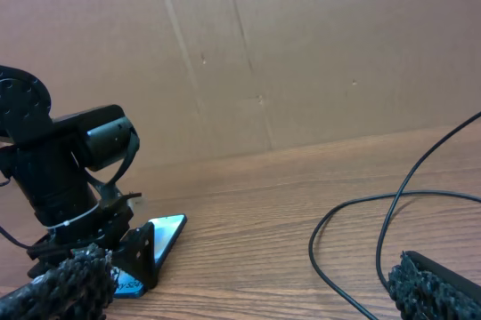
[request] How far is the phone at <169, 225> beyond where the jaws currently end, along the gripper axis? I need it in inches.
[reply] 12.0
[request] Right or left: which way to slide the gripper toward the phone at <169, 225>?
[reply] left
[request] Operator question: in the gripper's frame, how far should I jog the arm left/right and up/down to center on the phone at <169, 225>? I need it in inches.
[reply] 5.8 to the left; 8.7 down
